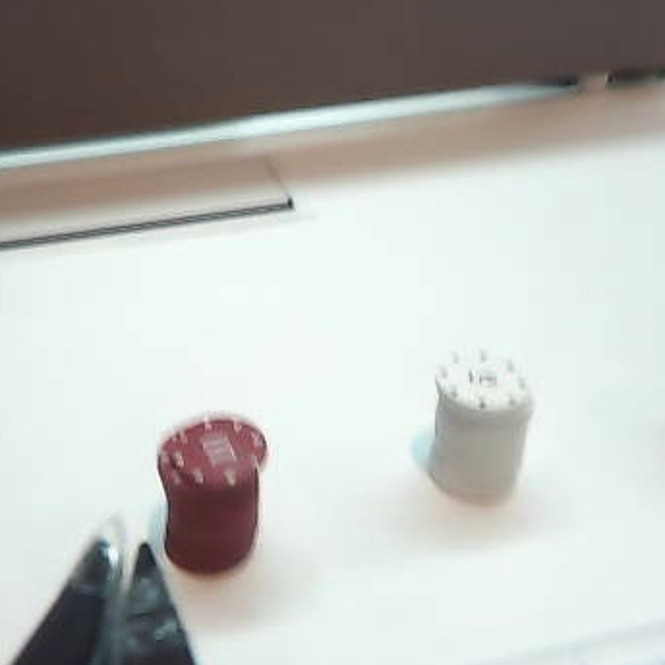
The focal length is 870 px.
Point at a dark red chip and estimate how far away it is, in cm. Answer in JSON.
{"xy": [211, 461], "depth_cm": 34.6}
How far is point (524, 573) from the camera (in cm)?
35.5
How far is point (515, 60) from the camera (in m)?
0.756
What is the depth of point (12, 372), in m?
0.489
